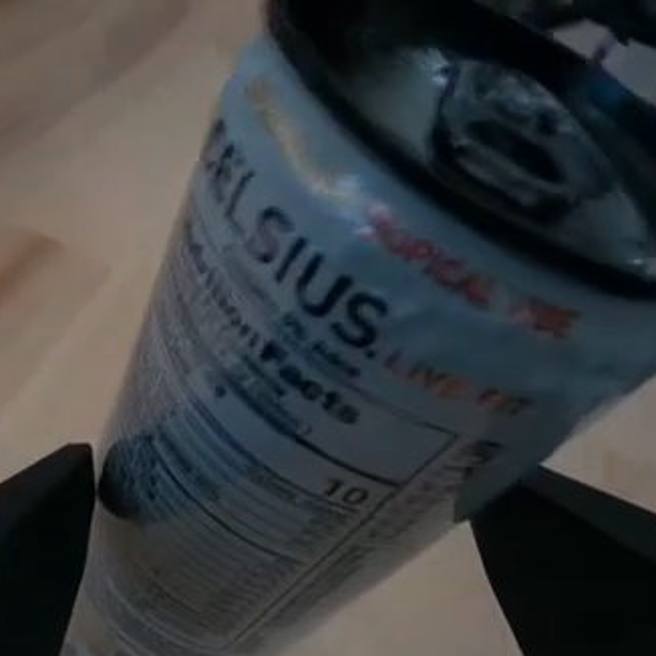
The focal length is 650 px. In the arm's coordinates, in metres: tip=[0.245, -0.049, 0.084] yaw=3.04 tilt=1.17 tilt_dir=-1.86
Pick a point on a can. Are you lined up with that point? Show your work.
Can: at (461, 242)
Where the gripper would land if it went straight down: (296, 482)
Offset right in the image ≈ -0.017 m, ignoring height (the point only appears right of the landing spot because of the viewpoint)
Offset up in the image ≈ -0.021 m, ignoring height (the point only appears above the landing spot because of the viewpoint)
Image right, in the arm's axes = (cos(yaw), sin(yaw)) = (cos(3.04), sin(3.04)) = (-0.995, 0.101)
Image up, in the arm's axes = (-sin(yaw), cos(yaw)) = (-0.101, -0.995)
Move = offset right × image right + offset up × image up = -0.017 × (-0.995, 0.101) + (-0.021) × (-0.101, -0.995) = (0.019, 0.019) m
Goal = tip + move = (0.245, -0.049) + (0.019, 0.019) = (0.264, -0.030) m
Length of the move = √(0.019² + 0.019²) = 0.027 m
Lined up (within 0.02 m)? 0.027 ≥ 0.02, so no
